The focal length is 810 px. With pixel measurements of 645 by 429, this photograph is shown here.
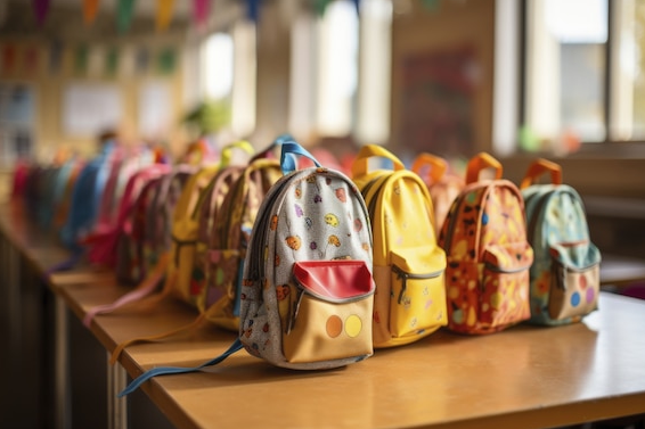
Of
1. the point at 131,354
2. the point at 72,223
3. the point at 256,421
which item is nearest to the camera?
the point at 256,421

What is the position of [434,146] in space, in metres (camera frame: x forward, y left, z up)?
(5.79, -0.80, 0.49)

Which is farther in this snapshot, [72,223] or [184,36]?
[184,36]

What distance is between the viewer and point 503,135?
517 cm

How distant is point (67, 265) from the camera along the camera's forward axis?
2.38 m

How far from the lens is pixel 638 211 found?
3791 millimetres

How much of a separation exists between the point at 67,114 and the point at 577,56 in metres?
5.95

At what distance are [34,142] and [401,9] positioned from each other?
455 cm

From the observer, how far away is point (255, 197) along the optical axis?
63.2 inches

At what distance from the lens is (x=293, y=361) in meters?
1.23

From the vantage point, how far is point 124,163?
2700 mm

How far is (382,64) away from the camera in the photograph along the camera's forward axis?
7048mm

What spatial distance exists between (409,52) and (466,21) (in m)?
0.74

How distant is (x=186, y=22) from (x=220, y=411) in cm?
837

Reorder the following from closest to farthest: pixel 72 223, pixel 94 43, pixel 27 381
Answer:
pixel 72 223 < pixel 27 381 < pixel 94 43

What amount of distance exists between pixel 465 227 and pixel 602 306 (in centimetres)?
55

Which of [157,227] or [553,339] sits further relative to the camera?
[157,227]

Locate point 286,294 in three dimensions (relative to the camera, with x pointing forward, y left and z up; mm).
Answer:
(1248, 55, -123)

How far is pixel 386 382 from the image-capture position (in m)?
1.23

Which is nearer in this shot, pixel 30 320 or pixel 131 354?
pixel 131 354

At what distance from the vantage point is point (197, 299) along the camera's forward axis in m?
1.70

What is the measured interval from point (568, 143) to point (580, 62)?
535mm

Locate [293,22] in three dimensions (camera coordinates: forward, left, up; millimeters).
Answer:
(8396, 302, 2003)
